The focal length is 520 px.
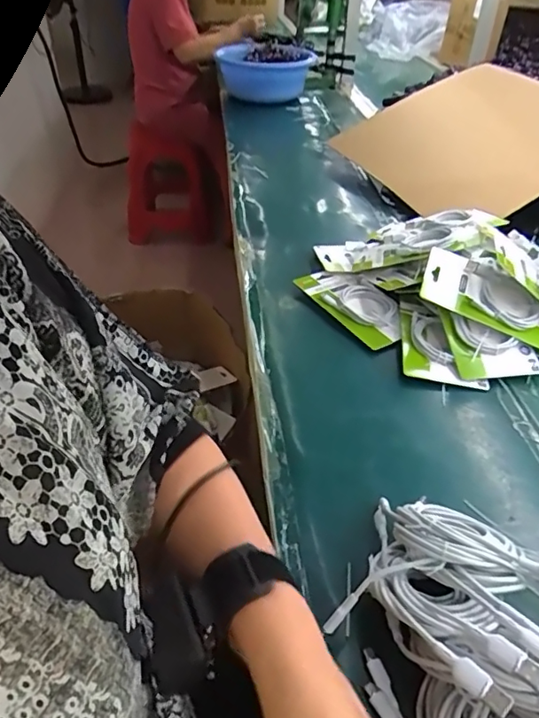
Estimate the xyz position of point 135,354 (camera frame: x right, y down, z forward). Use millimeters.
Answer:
(-97, -4, 377)

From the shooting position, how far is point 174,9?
187.1 centimetres

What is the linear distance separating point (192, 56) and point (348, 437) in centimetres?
201.0

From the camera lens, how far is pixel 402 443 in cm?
55.3

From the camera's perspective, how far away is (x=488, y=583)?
0.357 m

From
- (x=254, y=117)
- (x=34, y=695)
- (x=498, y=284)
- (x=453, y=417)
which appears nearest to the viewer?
(x=34, y=695)

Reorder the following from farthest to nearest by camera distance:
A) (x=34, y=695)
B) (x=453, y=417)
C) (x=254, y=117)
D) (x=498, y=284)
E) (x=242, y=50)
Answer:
(x=242, y=50) > (x=254, y=117) > (x=498, y=284) > (x=453, y=417) > (x=34, y=695)

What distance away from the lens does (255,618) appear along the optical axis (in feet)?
0.970

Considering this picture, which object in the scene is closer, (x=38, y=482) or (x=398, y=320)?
(x=38, y=482)

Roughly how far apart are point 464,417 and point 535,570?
238 millimetres

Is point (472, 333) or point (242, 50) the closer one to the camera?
point (472, 333)

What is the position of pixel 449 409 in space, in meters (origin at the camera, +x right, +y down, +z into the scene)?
(0.204, 0.058, 0.594)

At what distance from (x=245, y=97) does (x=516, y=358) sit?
1345 mm

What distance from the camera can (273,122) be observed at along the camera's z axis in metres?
1.509

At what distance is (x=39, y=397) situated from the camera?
9.04 inches

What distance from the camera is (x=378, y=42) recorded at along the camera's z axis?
2430 mm

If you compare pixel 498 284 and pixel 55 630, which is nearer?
pixel 55 630

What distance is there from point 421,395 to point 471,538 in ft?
0.837

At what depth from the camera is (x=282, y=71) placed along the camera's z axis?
1.625 meters

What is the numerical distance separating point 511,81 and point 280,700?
4.445ft

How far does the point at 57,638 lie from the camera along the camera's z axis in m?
0.212

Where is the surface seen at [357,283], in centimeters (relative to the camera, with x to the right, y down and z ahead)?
(12.9, -11.1, 76.6)

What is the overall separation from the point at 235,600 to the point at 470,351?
0.439m
